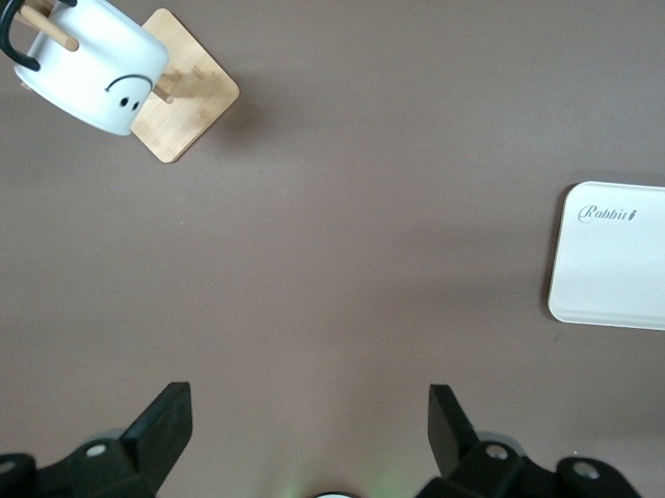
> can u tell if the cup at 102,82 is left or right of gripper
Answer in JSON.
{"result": "left"}
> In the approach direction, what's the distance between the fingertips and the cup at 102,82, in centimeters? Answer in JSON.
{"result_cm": 16.1}
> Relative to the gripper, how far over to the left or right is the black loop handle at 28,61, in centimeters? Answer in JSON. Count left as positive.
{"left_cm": 22.0}
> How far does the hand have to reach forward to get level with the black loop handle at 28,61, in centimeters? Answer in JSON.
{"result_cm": 15.3}
